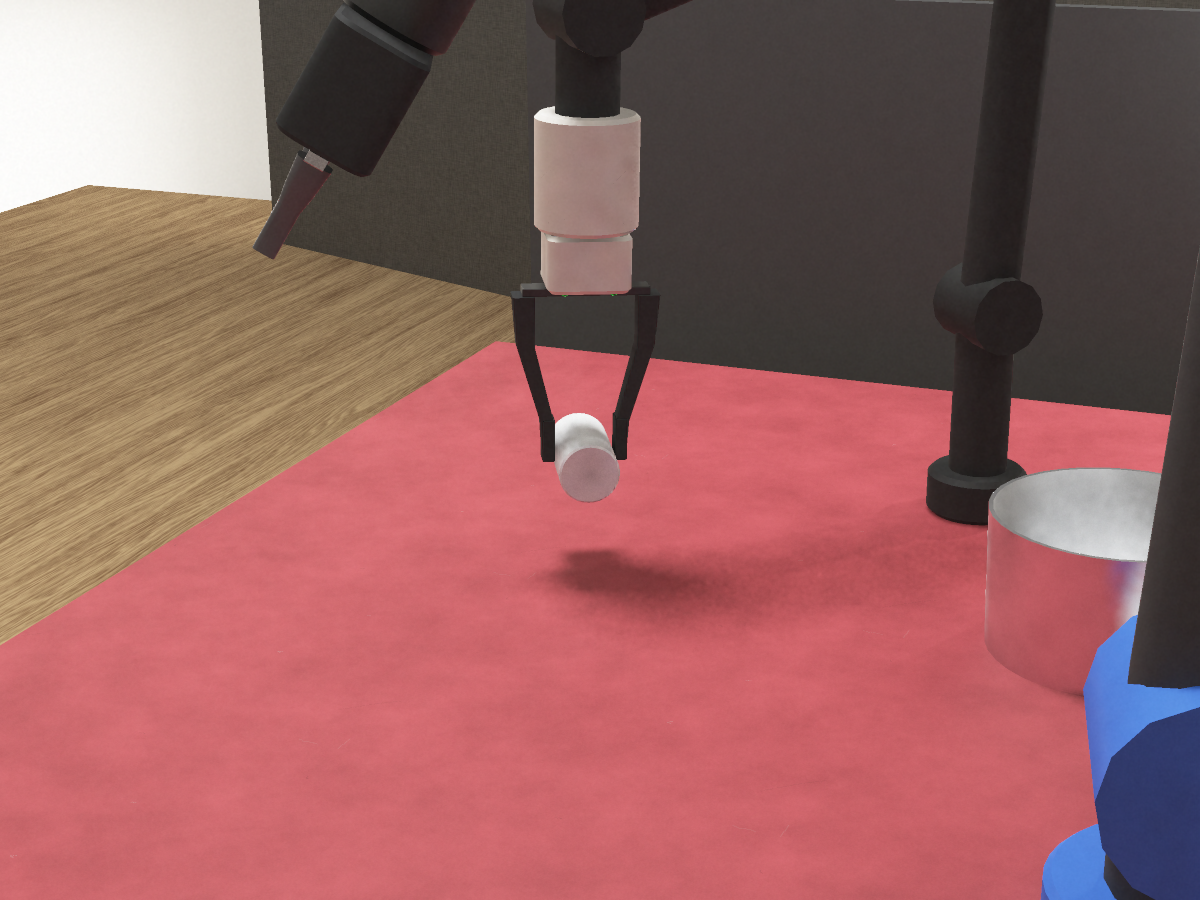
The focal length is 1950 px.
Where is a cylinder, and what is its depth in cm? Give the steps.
Location: (585, 458)
Edges: (556, 467), (611, 448)
Apparent size = sqrt((611 - 556)^2 + (467 - 448)^2) = 58 px
True size ≈ 4.0 cm
Distance from the camera = focal length * true size / apparent size = 1950 * 4.0 / 58 = 134.5 cm
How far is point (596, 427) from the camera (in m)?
1.403
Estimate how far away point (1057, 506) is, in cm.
134.2
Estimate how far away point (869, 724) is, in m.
1.189
